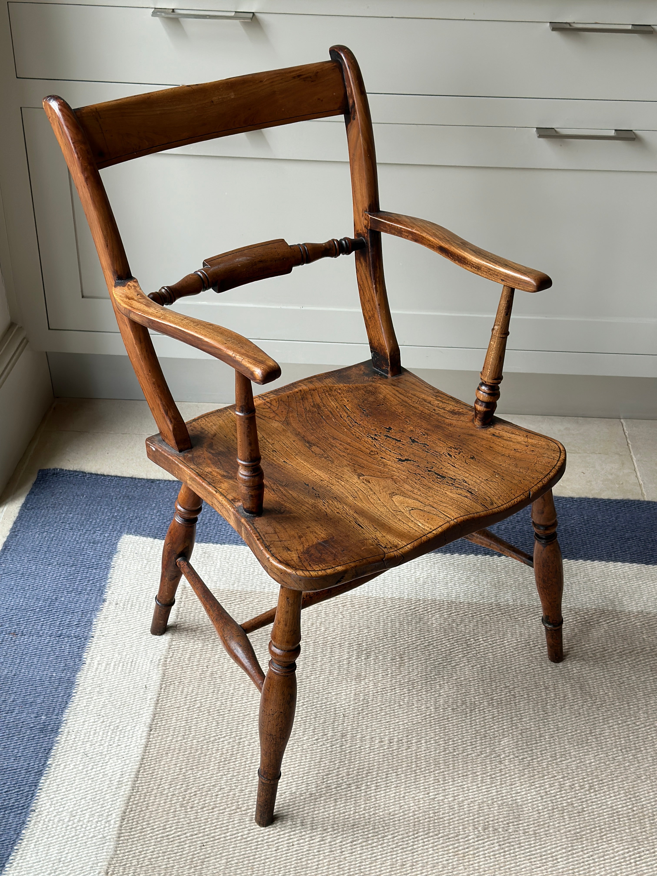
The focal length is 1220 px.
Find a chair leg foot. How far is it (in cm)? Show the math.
Position in the image: (279, 701)
Opposite edges: (263, 825), (291, 590)
Size in the image = √((291 − 263)² + (825 − 590)²) = 237 px
Physical size ≈ 32.4 cm
Distance from the camera = focal length × physical size ÷ size in the image = 1220 × 32.4 ÷ 237 = 166.8 cm
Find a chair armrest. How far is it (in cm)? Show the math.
Position in the image: (458, 251)
Opposite edges: (365, 214), (548, 287)
Size in the image = √((548 − 365)² + (287 − 214)²) = 197 px
Physical size ≈ 28.7 cm
Distance from the camera = focal length × physical size ÷ size in the image = 1220 × 28.7 ÷ 197 = 177.7 cm
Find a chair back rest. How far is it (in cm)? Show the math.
Position in the image: (205, 123)
Opposite edges: (79, 189), (373, 168)
Size in the image = √((373 − 79)² + (189 − 168)²) = 295 px
Physical size ≈ 42.7 cm
Distance from the camera = focal length × physical size ÷ size in the image = 1220 × 42.7 ÷ 295 = 176.6 cm
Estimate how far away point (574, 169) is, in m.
2.270
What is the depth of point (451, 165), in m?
2.265
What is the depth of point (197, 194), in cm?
230.5
